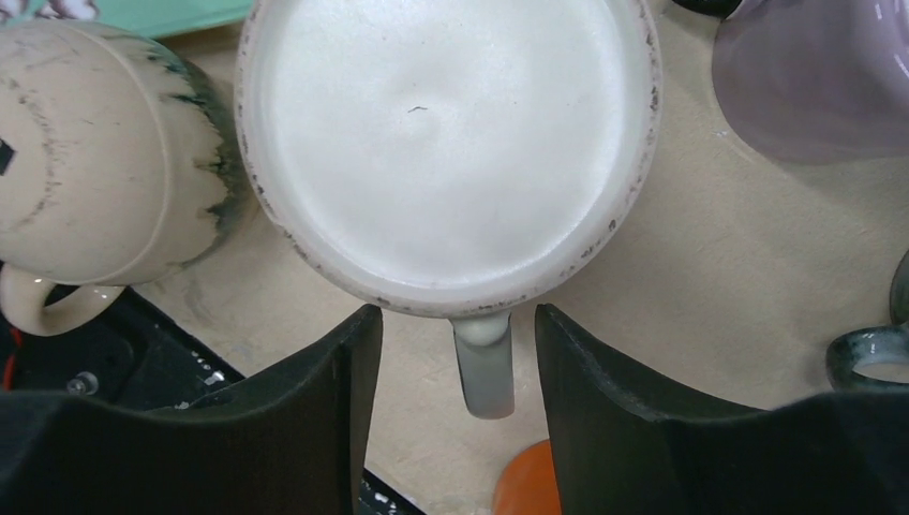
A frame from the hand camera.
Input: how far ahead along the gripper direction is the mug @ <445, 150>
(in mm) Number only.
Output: 8
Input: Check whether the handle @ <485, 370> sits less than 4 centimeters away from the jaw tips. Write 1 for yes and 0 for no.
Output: 1
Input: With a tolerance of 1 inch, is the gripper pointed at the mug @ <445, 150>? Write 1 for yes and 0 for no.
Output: 0
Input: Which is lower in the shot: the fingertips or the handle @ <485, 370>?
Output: the handle @ <485, 370>
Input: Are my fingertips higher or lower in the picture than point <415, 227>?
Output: lower
